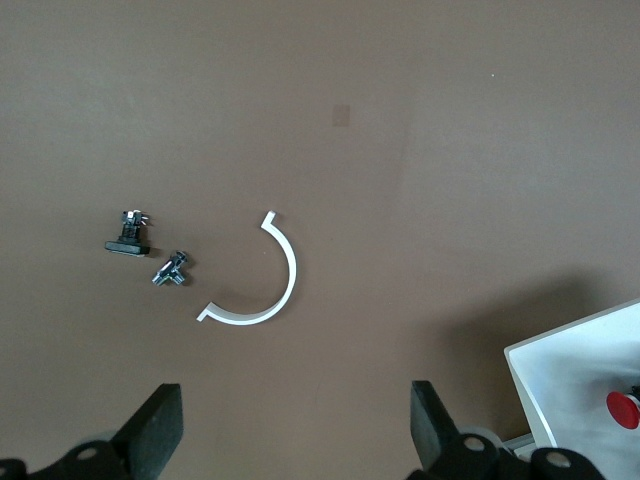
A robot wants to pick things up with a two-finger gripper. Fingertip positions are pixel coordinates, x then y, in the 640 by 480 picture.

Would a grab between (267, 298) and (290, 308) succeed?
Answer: Yes

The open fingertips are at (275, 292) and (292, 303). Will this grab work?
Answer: Yes

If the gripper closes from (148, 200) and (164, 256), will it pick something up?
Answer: No

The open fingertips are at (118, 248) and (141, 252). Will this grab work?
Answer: No

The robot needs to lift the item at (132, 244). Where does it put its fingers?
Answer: [[100, 245], [153, 232]]

